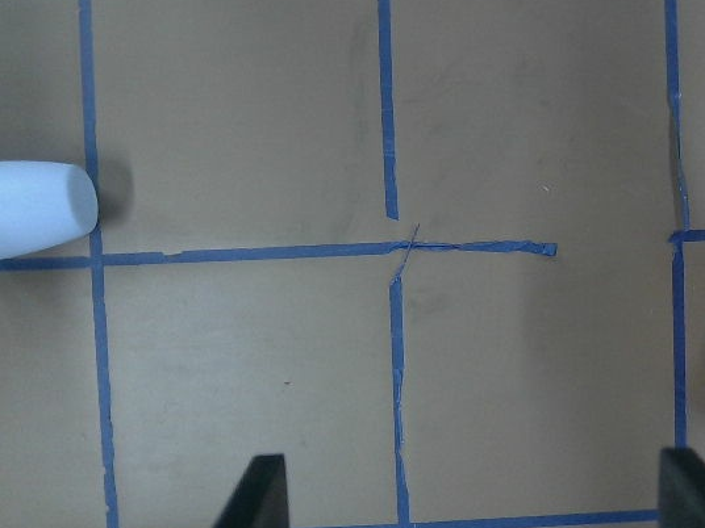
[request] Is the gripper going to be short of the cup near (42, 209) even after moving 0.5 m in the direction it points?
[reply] no
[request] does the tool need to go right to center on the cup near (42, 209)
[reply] no
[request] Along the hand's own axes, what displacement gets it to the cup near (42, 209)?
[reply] 0.289 m left, 0.054 m up and 0.283 m forward
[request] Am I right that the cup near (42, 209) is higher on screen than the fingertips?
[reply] yes
